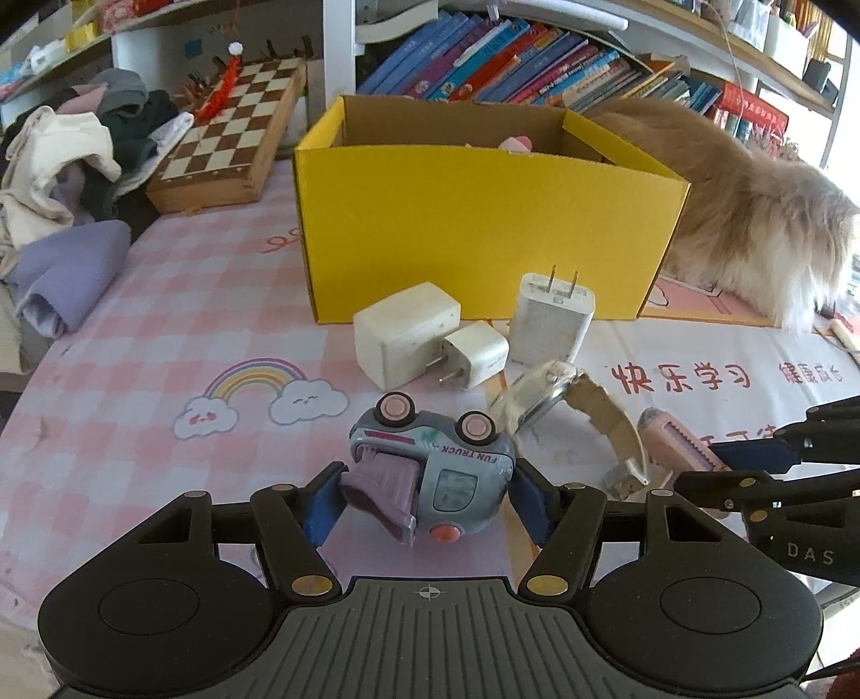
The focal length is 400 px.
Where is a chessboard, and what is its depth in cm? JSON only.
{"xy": [231, 145], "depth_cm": 36.9}
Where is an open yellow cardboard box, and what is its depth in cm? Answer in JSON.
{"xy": [484, 226], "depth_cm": 21.5}
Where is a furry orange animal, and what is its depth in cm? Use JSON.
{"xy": [753, 205], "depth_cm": 28.5}
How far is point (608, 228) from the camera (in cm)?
21.9
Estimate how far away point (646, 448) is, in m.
0.189
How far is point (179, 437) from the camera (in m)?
0.192
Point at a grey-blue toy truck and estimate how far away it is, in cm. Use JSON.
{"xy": [452, 473], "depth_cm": 12.3}
